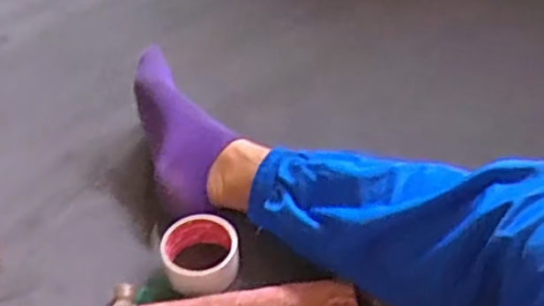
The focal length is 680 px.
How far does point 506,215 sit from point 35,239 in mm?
515

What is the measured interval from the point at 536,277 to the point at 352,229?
0.184 meters

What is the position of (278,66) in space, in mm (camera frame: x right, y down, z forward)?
(8, -111, 873)

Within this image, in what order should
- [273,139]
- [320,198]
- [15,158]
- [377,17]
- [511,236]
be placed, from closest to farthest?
1. [511,236]
2. [320,198]
3. [377,17]
4. [15,158]
5. [273,139]

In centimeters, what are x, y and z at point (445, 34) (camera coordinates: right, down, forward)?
(20.6, -14.0, 80.7)

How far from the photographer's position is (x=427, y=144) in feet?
3.190

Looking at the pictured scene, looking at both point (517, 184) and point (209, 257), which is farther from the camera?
point (209, 257)

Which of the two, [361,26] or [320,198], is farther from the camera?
[361,26]

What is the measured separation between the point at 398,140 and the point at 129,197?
15.19 inches

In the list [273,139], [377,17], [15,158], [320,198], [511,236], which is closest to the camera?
[511,236]

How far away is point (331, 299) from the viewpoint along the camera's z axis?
0.684 meters

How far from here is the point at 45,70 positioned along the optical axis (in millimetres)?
961

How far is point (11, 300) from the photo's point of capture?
2.425 ft

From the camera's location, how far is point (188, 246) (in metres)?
0.761

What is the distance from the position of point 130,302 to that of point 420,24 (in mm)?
449

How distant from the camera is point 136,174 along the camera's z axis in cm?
81.8

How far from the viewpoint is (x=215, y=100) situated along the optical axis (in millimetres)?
941

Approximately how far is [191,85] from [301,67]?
0.166 metres

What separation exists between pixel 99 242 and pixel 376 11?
412mm

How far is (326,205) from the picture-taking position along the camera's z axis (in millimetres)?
697

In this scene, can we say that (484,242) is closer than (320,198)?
Yes

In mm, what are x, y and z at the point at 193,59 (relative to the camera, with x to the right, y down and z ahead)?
(-105, -125, 910)

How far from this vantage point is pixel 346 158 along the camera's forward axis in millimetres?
718
